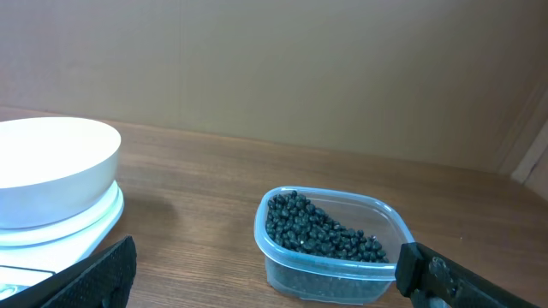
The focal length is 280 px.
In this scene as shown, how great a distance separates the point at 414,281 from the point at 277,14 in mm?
529

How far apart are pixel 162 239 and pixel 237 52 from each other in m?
0.384

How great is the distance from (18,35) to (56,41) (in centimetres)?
7.6

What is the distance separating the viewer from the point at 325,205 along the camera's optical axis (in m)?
0.340

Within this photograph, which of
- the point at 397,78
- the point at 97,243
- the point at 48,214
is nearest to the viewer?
the point at 48,214

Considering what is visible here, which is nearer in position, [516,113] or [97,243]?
[97,243]

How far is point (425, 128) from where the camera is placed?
60.4cm

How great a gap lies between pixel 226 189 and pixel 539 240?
49.5cm

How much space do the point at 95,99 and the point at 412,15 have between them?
2.217 ft

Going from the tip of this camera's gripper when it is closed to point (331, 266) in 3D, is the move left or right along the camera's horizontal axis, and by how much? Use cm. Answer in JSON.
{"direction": "right", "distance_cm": 5.3}

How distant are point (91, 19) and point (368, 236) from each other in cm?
63.4

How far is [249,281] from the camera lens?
29.9 centimetres

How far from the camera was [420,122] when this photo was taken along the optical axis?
0.599m

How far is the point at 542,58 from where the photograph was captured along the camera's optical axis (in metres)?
0.531

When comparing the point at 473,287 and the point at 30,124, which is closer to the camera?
the point at 473,287

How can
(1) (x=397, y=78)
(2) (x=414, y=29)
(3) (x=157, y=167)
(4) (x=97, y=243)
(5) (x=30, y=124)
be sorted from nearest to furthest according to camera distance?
(4) (x=97, y=243), (5) (x=30, y=124), (3) (x=157, y=167), (2) (x=414, y=29), (1) (x=397, y=78)

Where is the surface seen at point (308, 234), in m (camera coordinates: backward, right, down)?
(-0.288, 0.039, 0.084)

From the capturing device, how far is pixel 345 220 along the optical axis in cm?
34.3

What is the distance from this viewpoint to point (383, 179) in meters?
0.546

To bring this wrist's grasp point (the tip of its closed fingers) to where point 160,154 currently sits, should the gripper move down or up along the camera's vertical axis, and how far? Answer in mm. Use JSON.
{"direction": "up", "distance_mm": 33}

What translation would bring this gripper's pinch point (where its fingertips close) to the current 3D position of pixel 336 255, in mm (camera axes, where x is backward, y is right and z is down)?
(-190, 67, 70)

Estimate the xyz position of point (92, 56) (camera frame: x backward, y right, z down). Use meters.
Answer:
(-0.573, -0.371, -0.203)

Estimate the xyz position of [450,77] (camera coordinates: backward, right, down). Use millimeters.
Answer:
(-554, 362, -153)

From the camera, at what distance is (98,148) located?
36.3cm

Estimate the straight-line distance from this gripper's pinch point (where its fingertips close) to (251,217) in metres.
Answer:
0.305

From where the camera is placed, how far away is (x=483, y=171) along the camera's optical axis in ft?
2.088

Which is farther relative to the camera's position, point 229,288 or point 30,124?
point 30,124
